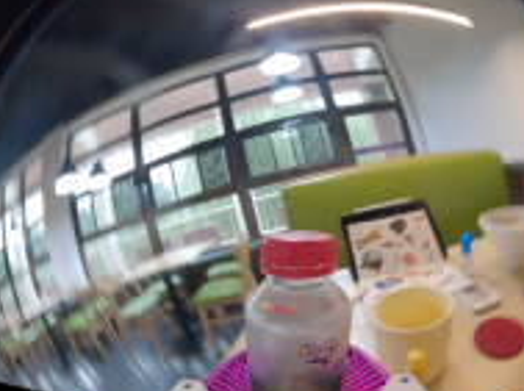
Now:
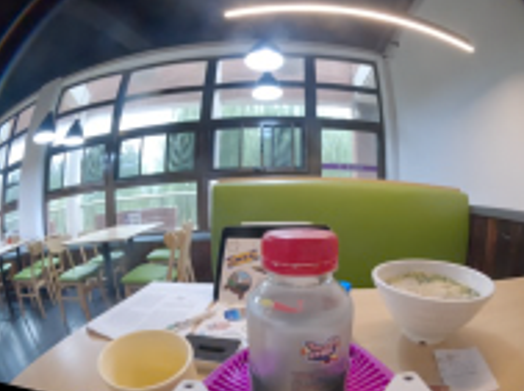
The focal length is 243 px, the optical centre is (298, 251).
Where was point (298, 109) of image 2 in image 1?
[316, 103]
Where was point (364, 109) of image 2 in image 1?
[376, 90]
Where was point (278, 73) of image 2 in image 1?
[291, 73]
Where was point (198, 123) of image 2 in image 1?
[223, 137]
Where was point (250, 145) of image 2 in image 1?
[281, 147]
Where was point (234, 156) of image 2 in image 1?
[268, 161]
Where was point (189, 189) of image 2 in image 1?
[228, 204]
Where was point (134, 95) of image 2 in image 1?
[149, 125]
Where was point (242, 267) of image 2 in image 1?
[369, 247]
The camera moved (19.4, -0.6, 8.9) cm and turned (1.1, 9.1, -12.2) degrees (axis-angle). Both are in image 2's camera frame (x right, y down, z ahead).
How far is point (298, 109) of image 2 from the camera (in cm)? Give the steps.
Match in image 1: (316, 103)
Lens distortion: too large to triangulate
Estimated depth ~ 264.0 cm
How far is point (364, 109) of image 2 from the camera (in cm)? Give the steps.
Match in image 1: (376, 90)
Lens distortion: too large to triangulate
Estimated depth ~ 268.2 cm
